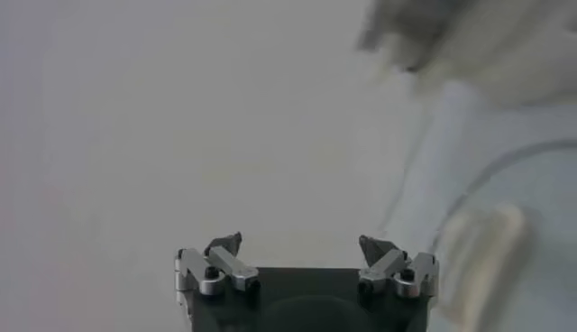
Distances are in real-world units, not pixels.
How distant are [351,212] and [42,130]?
2.360ft

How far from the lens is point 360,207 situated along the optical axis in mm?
658

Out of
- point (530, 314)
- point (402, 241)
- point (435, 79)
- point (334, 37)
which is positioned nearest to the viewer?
point (530, 314)

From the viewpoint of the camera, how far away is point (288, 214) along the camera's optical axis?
0.660m

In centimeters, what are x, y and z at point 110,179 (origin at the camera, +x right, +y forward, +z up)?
(-40.3, 66.9, -1.8)

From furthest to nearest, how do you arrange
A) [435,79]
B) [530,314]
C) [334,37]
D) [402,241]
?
[334,37] → [402,241] → [435,79] → [530,314]

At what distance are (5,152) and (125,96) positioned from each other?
0.992 ft

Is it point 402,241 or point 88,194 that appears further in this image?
point 88,194

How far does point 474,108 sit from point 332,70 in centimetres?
31.7

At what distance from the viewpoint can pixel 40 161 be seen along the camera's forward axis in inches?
26.38

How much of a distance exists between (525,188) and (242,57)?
0.566 meters

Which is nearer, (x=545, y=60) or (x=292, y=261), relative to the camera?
(x=545, y=60)

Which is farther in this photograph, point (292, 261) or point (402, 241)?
point (292, 261)

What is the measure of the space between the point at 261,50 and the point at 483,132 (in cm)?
46.9

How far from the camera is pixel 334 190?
0.659 metres

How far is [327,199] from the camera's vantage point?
65.9cm

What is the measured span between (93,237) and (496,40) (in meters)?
0.797

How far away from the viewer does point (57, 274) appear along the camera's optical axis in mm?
674

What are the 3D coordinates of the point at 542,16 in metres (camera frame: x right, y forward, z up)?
(0.206, 0.240, 0.125)

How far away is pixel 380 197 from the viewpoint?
657mm

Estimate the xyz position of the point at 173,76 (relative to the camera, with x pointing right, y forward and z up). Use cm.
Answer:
(-25.7, 66.2, 21.1)

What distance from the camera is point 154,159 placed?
2.183 feet

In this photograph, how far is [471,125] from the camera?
0.414 meters
